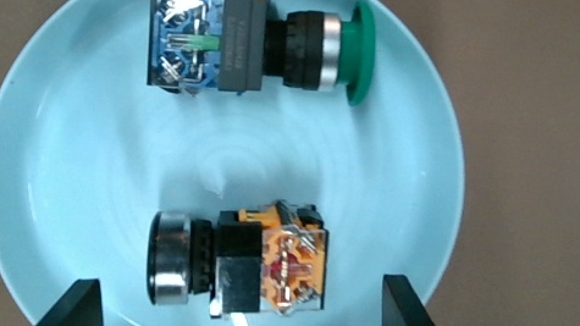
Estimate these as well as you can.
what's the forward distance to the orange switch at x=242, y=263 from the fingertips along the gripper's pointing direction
Still 1.1 centimetres.
